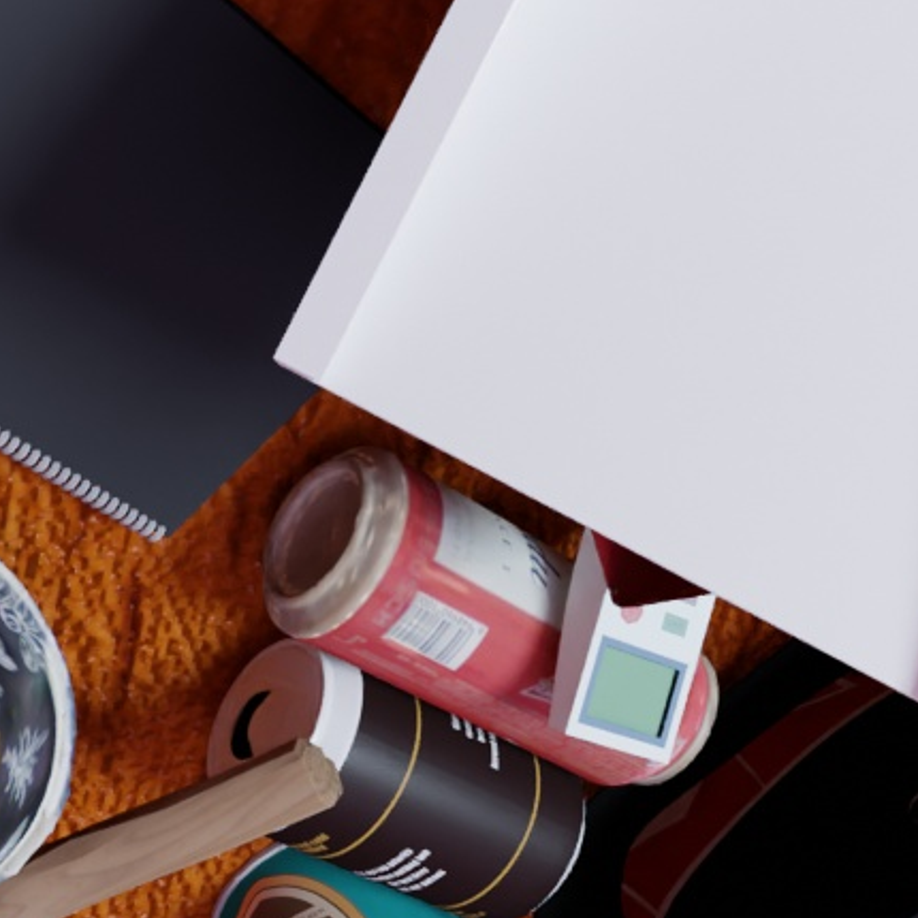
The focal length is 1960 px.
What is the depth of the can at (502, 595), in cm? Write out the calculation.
Edge pixels: (273, 515), (708, 724)
Physical size ≈ 16.5 cm
Apparent size = sqrt((708 - 273)^2 + (724 - 515)^2) = 483 px
Depth = focal length * physical size / apparent size = 1960 * 16.5 / 483 = 67.0 cm
